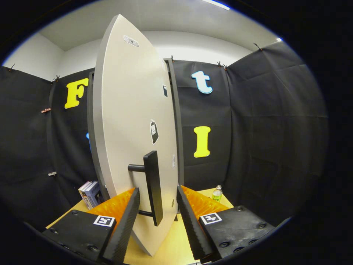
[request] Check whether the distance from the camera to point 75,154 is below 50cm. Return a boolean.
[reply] false
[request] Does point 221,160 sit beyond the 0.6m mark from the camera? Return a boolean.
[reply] true
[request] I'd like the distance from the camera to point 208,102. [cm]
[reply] Point 208,102 is at a depth of 103.2cm.
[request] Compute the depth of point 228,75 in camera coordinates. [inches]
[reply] Seen from the camera, point 228,75 lies at a depth of 41.2in.
